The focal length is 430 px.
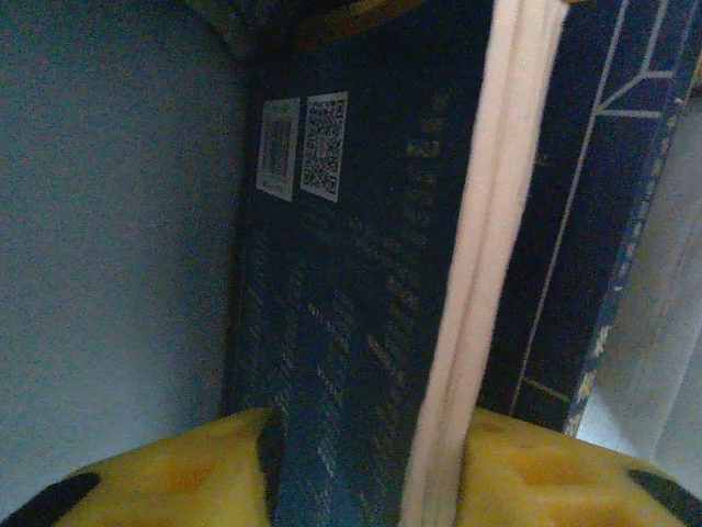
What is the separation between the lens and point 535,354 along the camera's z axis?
79 millimetres

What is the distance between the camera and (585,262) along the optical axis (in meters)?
0.07

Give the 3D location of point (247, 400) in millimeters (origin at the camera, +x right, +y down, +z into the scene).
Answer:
(-35, 45, 148)

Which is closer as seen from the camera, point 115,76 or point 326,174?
point 326,174

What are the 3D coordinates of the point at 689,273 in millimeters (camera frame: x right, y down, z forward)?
(83, 1, 105)

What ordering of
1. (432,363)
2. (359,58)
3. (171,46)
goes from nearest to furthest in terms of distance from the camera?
(432,363) → (359,58) → (171,46)

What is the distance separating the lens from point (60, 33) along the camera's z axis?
0.429ft

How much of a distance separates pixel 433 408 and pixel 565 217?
0.131ft

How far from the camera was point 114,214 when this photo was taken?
139mm

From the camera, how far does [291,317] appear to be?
4.37 inches

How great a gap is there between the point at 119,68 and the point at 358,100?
10.1 centimetres

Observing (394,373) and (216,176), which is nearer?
(394,373)

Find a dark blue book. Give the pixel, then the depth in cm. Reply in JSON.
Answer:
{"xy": [362, 275], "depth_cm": 8.0}

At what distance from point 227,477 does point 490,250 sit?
50 mm

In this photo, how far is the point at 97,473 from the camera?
0.209 feet

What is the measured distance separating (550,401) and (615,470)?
0.02 metres

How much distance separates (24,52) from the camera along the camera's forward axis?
0.421ft

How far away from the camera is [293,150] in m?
0.11
